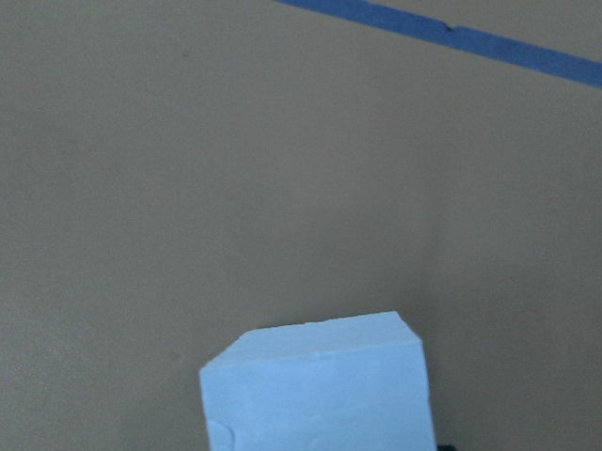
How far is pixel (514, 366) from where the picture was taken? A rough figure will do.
7 inches.

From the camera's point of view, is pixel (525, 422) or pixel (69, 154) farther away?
Pixel (69, 154).

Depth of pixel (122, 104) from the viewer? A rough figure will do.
8 inches.

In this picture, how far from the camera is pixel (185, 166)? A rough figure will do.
8 inches.

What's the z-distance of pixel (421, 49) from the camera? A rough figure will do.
7 inches.

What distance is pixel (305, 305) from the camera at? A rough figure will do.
7 inches.

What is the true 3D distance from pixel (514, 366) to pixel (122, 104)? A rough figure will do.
8 inches.

